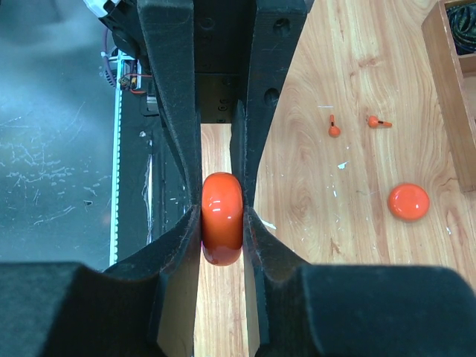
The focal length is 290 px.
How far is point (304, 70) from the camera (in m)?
0.451
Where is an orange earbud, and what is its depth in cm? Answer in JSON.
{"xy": [335, 132], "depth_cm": 41.9}
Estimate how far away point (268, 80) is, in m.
0.138
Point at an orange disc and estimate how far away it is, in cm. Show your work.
Position in the image: (409, 201)
Edges: (409, 184), (409, 220)
Apparent size = 220 - 184 = 36 px
Real size ≈ 4.8 cm
Depth = focal length * real size / apparent size = 290 * 4.8 / 36 = 38.7 cm
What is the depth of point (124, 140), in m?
0.470
